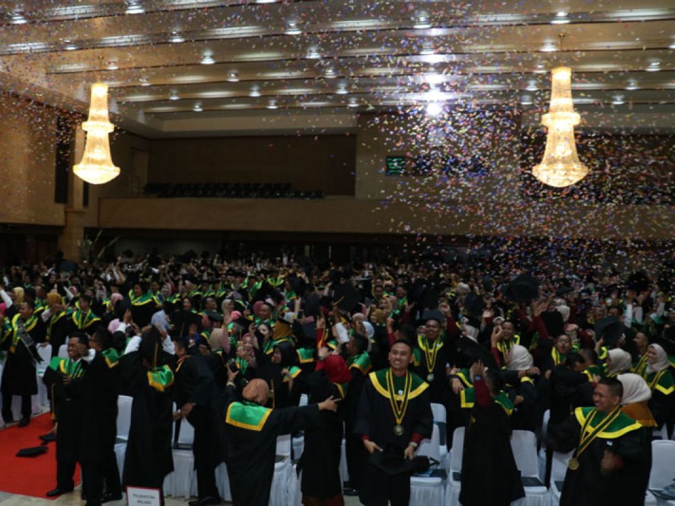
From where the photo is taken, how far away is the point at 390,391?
4140mm

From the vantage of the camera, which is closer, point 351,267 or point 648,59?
point 648,59

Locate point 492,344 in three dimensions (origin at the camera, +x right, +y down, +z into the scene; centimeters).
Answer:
(148, 87, 564)

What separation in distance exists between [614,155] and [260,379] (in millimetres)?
19784

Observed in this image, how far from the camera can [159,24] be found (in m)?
12.7

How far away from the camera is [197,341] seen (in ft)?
19.2

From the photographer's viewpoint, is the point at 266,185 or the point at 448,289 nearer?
the point at 448,289

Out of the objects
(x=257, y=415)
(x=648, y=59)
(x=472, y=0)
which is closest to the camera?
(x=257, y=415)

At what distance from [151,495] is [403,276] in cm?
1121

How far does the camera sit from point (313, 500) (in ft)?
15.0

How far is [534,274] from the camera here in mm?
16898

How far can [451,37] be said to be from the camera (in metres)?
12.7

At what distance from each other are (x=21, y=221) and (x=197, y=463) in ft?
55.5

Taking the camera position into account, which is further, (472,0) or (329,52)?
(329,52)

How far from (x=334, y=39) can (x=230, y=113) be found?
1014 cm

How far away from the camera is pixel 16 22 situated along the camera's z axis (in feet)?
40.1

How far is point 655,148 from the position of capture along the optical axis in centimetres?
2111

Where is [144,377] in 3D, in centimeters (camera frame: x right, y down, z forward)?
(-154, 99, 464)

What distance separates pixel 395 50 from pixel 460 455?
1089cm

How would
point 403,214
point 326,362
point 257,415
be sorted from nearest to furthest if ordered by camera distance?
point 257,415 < point 326,362 < point 403,214

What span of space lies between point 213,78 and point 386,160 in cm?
758

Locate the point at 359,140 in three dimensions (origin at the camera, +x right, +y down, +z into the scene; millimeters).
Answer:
(801, -4204, 22043)

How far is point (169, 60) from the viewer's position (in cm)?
1505
